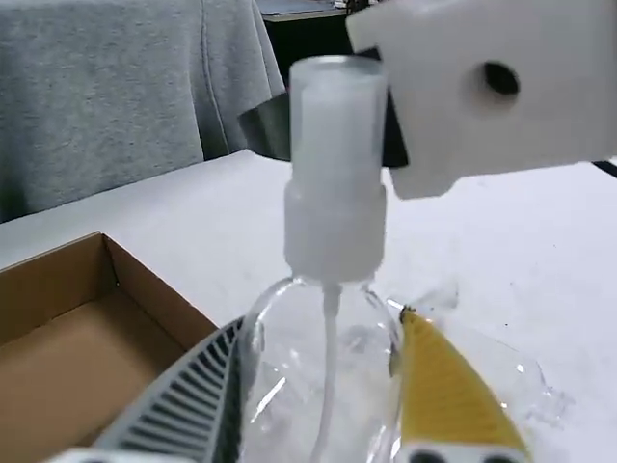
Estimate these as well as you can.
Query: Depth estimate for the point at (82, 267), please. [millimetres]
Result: 327 millimetres
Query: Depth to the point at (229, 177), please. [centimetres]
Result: 53.0 centimetres
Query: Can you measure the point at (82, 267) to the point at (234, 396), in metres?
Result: 0.276 metres
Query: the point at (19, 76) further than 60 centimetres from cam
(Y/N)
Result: N
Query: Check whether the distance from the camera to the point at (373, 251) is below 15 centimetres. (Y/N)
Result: Y
